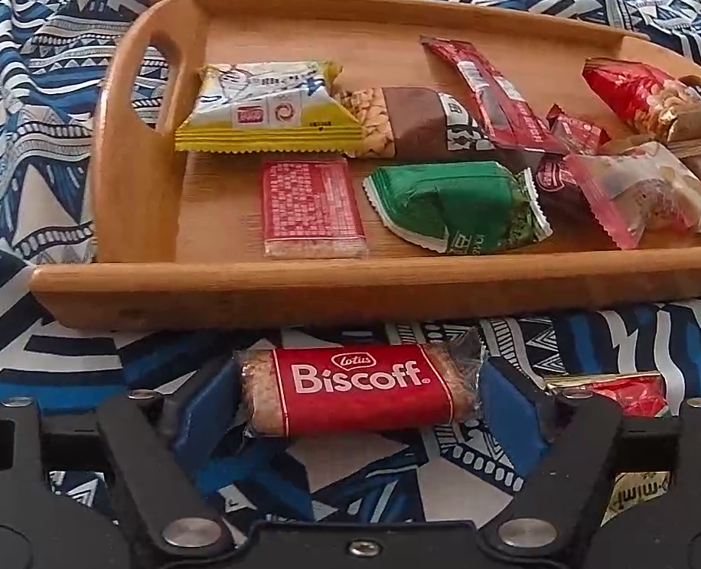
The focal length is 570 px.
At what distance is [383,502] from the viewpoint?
14.8 cm

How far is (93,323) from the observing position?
0.17m

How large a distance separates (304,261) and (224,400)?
5.7cm

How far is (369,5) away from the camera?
0.34 m

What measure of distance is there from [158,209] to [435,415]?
120 mm

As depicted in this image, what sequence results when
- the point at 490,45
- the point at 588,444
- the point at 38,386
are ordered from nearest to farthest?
the point at 588,444 < the point at 38,386 < the point at 490,45

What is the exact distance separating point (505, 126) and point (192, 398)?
18.7cm

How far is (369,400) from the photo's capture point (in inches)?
5.55

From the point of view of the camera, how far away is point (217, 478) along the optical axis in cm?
14.6

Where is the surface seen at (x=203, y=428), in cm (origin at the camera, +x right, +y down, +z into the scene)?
(-3.0, 3.0, 11.3)

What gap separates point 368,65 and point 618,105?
5.73 inches

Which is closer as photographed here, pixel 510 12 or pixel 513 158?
pixel 513 158

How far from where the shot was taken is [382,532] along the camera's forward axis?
0.211 ft

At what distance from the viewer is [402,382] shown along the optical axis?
0.475 ft

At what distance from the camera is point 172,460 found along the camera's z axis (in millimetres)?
79

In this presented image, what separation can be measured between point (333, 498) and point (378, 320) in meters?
0.06

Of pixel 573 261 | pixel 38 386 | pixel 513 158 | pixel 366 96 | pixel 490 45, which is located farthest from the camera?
pixel 490 45

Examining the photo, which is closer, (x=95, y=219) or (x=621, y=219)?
(x=95, y=219)

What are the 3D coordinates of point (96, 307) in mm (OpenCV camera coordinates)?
(-77, 8, 162)

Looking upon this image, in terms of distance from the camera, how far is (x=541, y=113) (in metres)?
0.29

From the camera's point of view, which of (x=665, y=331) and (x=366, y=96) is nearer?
(x=665, y=331)

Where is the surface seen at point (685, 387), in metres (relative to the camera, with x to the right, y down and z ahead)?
(0.119, 0.040, 0.178)

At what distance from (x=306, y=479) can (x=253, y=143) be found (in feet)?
0.42
